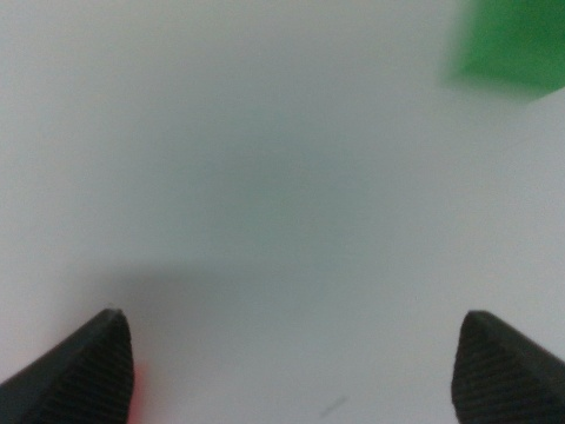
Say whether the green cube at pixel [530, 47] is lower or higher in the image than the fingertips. higher
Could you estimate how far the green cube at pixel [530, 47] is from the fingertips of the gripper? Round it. 18cm
